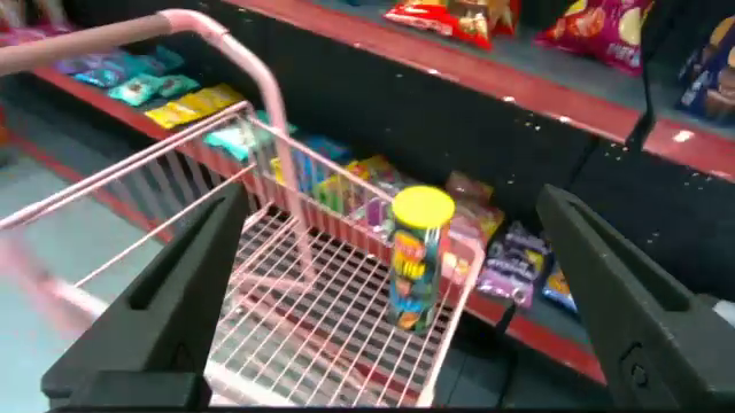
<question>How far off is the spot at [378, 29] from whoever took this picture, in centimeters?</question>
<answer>55.3 centimeters</answer>
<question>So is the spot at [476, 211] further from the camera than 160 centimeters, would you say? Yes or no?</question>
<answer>no</answer>
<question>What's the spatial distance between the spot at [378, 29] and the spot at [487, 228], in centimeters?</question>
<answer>48.2 centimeters</answer>
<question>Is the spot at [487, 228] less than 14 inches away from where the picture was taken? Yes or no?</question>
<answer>no</answer>
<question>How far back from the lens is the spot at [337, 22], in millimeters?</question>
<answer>578 millimeters</answer>
